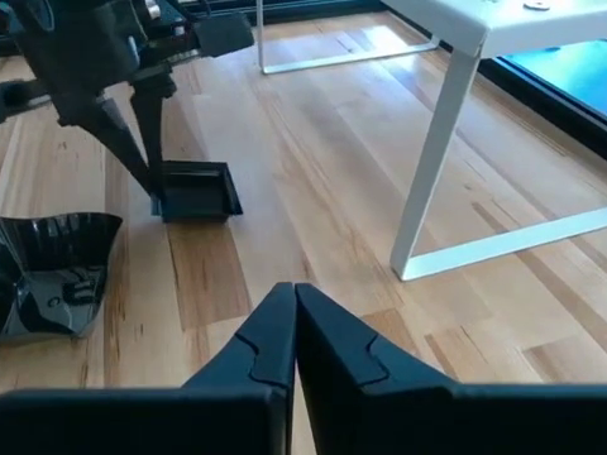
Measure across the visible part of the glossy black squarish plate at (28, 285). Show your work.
Physical span ≈ 7.3 cm
Edge pixels: (16, 219), (23, 336)
Span in pixels = √((23 − 16)² + (336 − 219)²) = 117 px
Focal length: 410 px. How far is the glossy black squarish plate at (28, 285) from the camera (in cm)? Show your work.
Distance from the camera = focal length × physical span ÷ span in pixels = 410 × 7.3 ÷ 117 = 25.6 cm
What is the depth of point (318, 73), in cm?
46.9
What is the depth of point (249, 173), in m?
0.341
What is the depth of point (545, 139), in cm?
36.6
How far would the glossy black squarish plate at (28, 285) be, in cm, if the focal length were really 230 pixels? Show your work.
Distance from the camera = focal length × physical span ÷ span in pixels = 230 × 7.3 ÷ 117 = 14.4 cm
